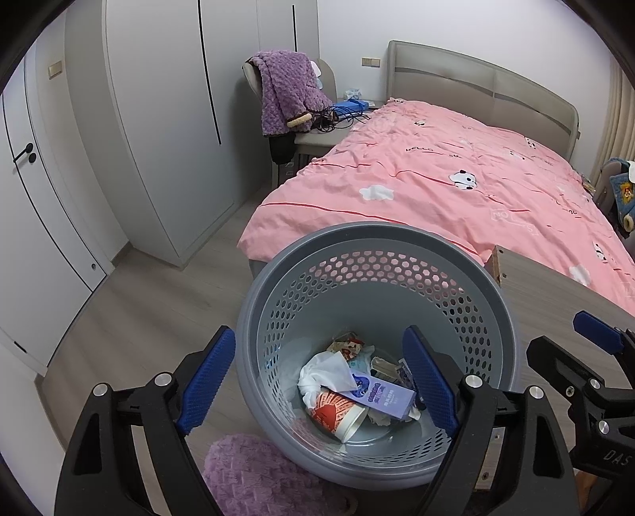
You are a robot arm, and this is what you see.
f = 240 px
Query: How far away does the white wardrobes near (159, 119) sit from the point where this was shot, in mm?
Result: 707 mm
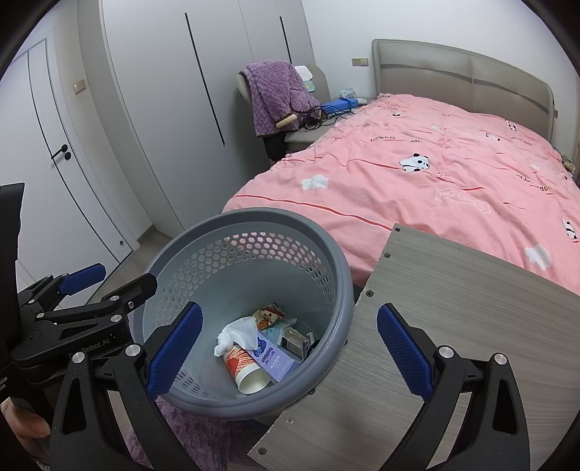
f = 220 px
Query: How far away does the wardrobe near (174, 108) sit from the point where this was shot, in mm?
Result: 911 mm
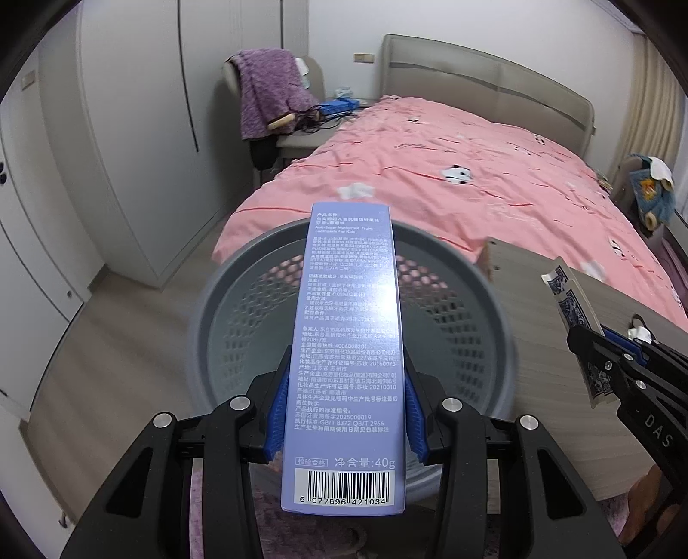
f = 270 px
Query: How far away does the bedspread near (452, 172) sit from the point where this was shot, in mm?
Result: 585 mm
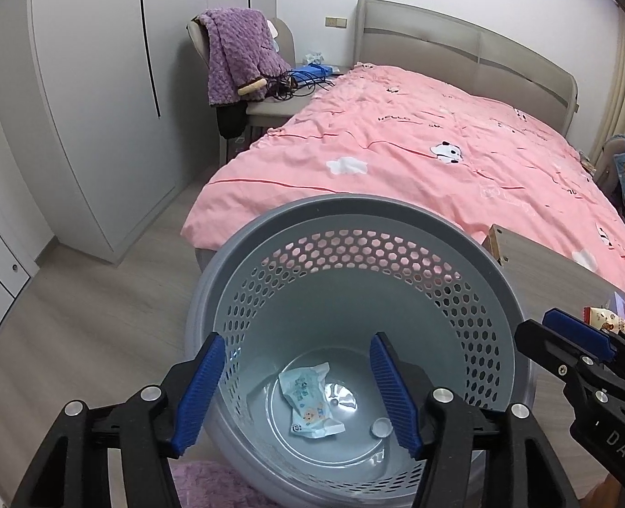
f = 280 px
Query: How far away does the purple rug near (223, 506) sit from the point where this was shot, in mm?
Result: 210 mm
